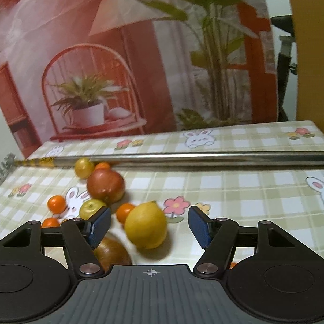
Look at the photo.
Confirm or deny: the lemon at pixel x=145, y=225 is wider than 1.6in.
yes
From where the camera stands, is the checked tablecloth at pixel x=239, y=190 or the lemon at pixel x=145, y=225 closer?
lemon
